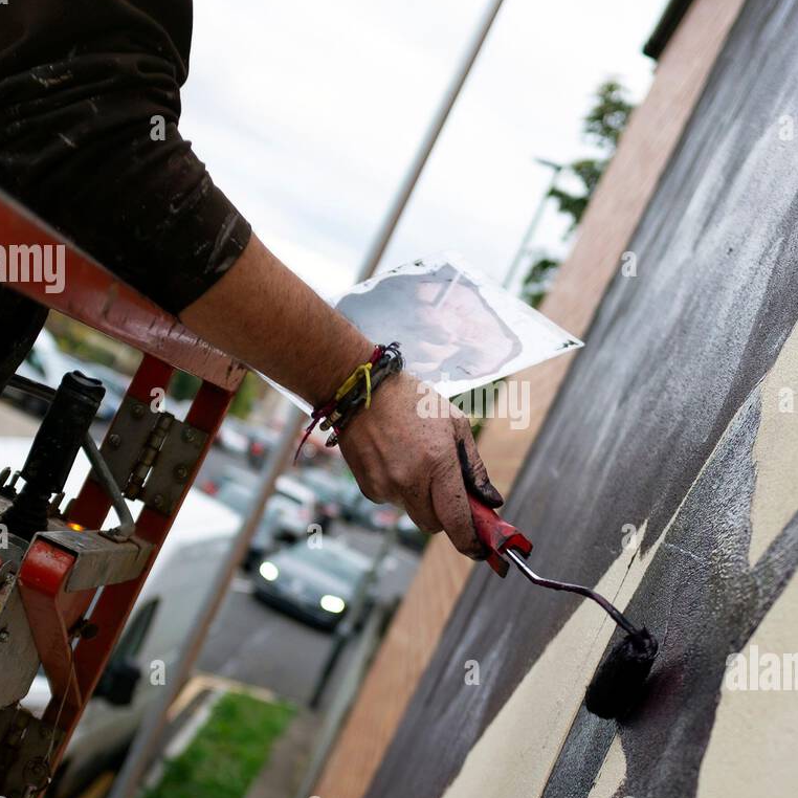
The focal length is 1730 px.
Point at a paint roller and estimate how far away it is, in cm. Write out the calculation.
Location: (618, 658)
Endpoints: (469, 494), (641, 692)
Size in pixels = sqrt((641 - 469)^2 + (692 - 494)^2) = 262 px
True size ≈ 17.2 cm
Distance = focal length * true size / size in pixels = 1730 * 17.2 / 262 = 113.6 cm
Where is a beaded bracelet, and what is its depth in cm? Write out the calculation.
Location: (354, 394)
Endpoints: (293, 464), (399, 348)
Size in pixels = sqrt((399 - 293)^2 + (464 - 348)^2) = 157 px
True size ≈ 12.2 cm
Distance = focal length * true size / size in pixels = 1730 * 12.2 / 157 = 134.4 cm
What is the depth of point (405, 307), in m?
1.545
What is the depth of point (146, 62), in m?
1.177
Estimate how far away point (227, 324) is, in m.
1.274
